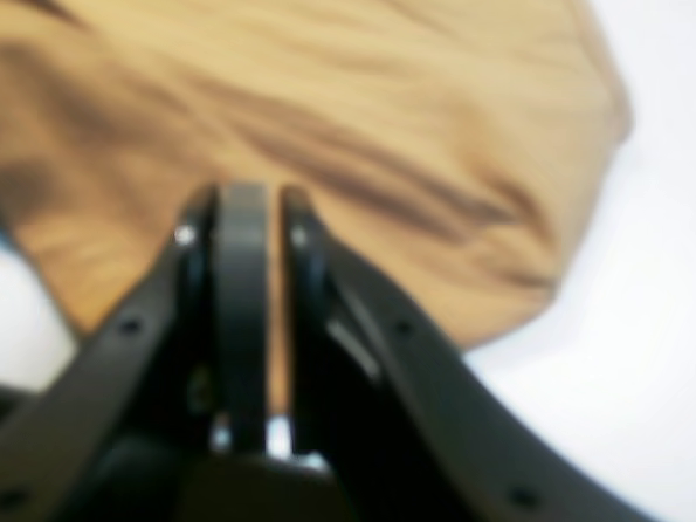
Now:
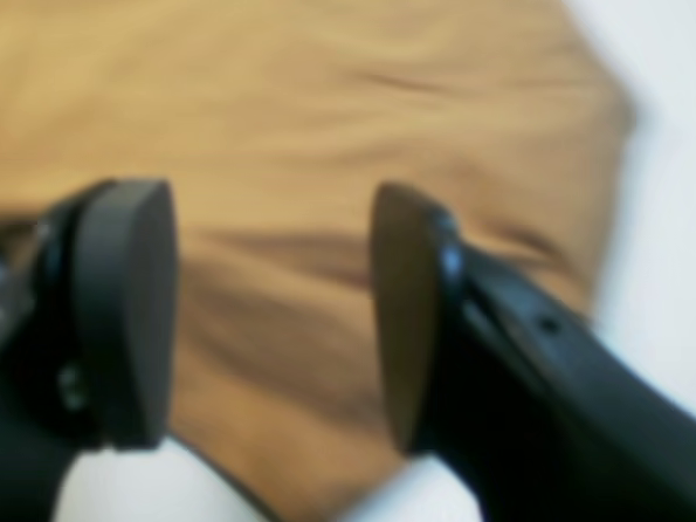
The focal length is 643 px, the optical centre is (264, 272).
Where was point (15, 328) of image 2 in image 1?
on the gripper
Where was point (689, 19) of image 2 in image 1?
[676, 66]
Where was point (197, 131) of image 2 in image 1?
out of view
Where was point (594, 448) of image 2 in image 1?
on the gripper
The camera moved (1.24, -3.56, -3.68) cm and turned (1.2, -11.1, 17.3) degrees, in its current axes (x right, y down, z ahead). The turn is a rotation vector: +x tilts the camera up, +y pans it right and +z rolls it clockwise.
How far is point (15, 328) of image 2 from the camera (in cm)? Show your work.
Match in image 1: it moves with the camera, so can't triangulate
Estimated depth: about 7.8 cm
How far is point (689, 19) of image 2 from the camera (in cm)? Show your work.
Match in image 1: (676, 66)
Lens distortion: small
With the camera's turn undone = (676, 66) rotated by (-1.2, 11.1, -17.3) degrees = (776, -98)
Shift in y = -98 - 19 = -117 px
Pixels from centre = -98 - 272 = -370 px
Depth = (focal length * move down - pixels from centre * move ahead) / shift = (643 * (-3.56) - (-370) * (-3.68)) / (-117) = (-2289.08 - 1361.6) / (-117) = -3650.68 / (-117) = 31.2 cm
